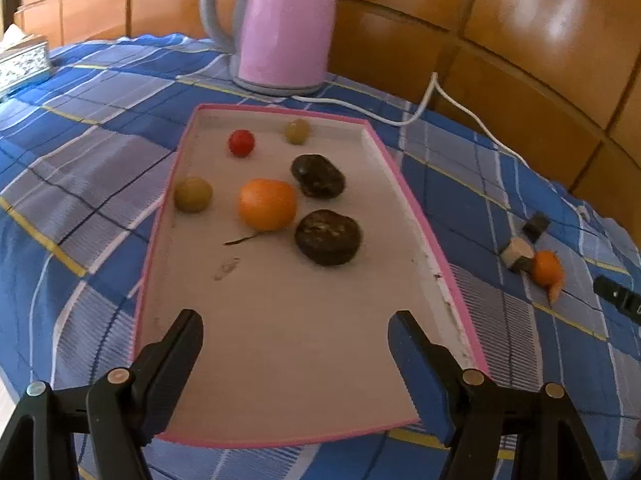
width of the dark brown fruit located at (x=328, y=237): 0.044 meters
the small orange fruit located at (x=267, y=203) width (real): 0.039 meters
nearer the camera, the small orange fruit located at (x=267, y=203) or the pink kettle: the small orange fruit
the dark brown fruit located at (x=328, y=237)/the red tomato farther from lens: the red tomato
